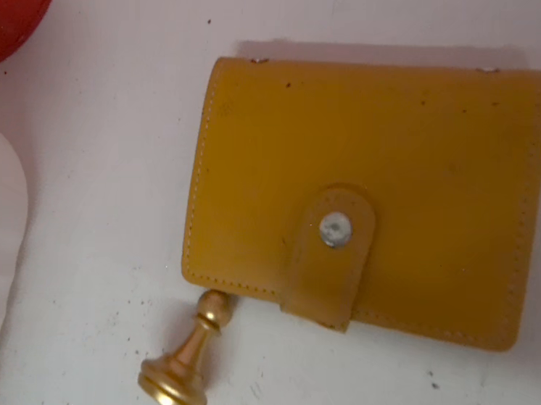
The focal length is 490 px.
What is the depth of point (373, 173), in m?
0.154
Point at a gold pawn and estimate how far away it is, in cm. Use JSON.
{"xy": [187, 362], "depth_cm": 16.5}
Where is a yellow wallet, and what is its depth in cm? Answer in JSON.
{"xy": [368, 202], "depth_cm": 15.0}
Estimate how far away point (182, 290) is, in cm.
18.7
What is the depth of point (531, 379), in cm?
14.5
